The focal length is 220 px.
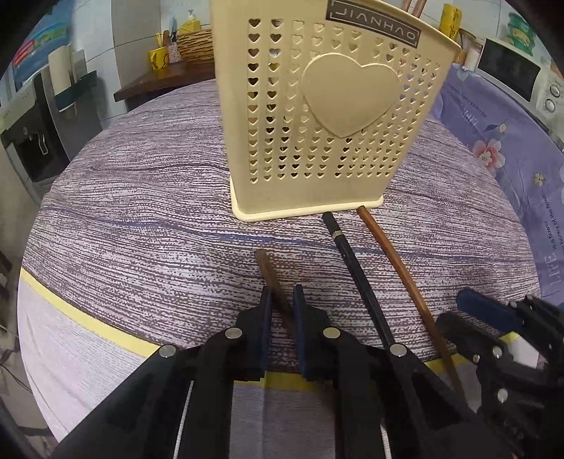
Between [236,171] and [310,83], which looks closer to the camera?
[310,83]

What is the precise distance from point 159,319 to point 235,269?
0.200ft

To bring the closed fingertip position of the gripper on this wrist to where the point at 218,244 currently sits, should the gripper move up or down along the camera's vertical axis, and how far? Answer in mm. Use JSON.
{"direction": "up", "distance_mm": 29}

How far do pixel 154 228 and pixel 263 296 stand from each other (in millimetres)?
106

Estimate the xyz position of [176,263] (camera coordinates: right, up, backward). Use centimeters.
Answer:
(-7.3, -1.9, -13.5)

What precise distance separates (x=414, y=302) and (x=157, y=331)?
17.4 cm

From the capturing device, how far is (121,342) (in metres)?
0.10

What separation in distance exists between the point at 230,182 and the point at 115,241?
113 mm

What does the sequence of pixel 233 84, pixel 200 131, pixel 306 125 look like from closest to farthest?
pixel 233 84
pixel 306 125
pixel 200 131

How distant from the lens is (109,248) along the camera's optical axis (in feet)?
0.44

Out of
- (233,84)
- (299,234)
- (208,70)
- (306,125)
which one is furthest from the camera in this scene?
(208,70)

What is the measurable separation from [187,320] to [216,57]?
140 mm

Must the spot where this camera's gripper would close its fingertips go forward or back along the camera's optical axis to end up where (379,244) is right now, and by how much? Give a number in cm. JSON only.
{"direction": "forward", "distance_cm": 2.6}

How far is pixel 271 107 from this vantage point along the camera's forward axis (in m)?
0.09

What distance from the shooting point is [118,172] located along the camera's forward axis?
0.19 meters

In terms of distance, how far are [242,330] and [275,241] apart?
0.258 ft

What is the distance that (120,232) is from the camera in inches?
5.70

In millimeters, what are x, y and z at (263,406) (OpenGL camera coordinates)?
(-11, -93, -91)

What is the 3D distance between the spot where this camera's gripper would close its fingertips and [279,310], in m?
0.01

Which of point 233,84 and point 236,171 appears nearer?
point 233,84

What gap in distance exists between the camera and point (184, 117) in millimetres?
260

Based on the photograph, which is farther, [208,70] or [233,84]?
[208,70]

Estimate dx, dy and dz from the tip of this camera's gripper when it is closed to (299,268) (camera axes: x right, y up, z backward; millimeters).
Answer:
(12, 14, -10)

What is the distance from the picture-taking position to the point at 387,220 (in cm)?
17.1

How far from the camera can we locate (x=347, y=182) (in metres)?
0.15

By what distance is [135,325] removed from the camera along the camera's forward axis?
0.11 metres

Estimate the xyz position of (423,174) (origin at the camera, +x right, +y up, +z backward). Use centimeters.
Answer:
(17.7, 7.7, -22.0)
